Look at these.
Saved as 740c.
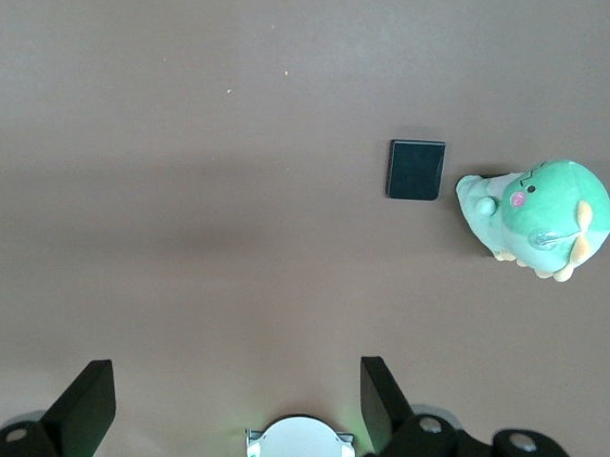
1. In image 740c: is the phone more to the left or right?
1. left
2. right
2.
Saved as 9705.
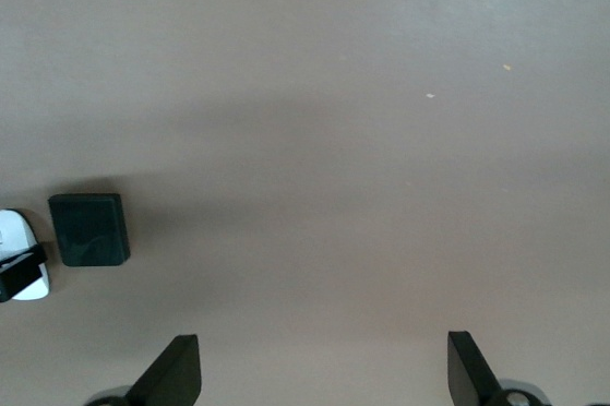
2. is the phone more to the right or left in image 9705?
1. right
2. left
2.
